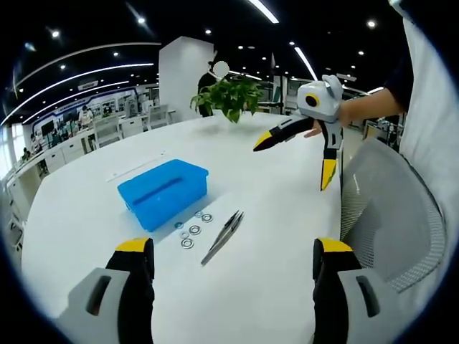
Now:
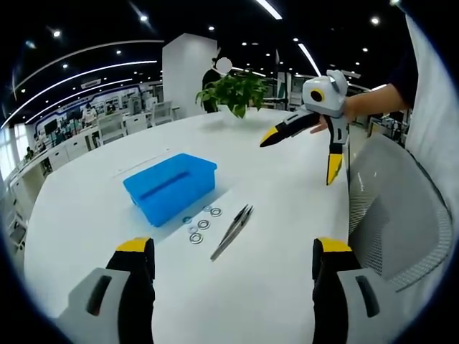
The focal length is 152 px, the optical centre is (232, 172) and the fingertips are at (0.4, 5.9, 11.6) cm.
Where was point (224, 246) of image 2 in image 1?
[214, 252]
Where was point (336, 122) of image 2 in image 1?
[331, 127]
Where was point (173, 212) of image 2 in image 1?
[165, 217]
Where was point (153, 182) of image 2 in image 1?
[147, 187]
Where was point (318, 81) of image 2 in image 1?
[313, 86]
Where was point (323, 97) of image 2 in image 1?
[317, 102]
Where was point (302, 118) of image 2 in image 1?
[296, 123]
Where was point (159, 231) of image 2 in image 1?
[152, 235]
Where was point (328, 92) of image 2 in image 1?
[323, 97]
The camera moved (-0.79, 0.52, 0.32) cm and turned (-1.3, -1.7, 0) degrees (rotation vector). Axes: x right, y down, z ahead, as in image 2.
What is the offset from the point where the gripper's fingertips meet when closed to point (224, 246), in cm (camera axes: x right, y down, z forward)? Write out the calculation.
Same point in image 1: (214, 252)
Lens distortion: small
With the camera's turn undone = (214, 252) rotated by (1.3, 1.7, 0) degrees = (219, 247)
Parallax in x = 219 - 224 = -5 px, too small to triangulate
Estimated depth ≈ 19.5 cm
Right of the camera ≈ -1.2 cm
Down from the camera ≈ 10.5 cm
Offset = (right, down, depth) - fingertips = (-1.2, 10.5, 19.5) - (0.4, 5.9, 11.6) = (-1.6, 4.6, 7.9) cm
Between the fingers? no
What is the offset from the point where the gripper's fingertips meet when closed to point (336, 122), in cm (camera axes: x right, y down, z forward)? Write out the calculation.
Same point in image 1: (331, 127)
Lens distortion: too large to triangulate
Estimated depth ≈ 21.1 cm
Right of the camera ≈ 18.5 cm
Down from the camera ≈ -8.9 cm
Offset = (right, down, depth) - fingertips = (18.5, -8.9, 21.1) - (0.4, 5.9, 11.6) = (18.1, -14.8, 9.5) cm
Between the fingers? no
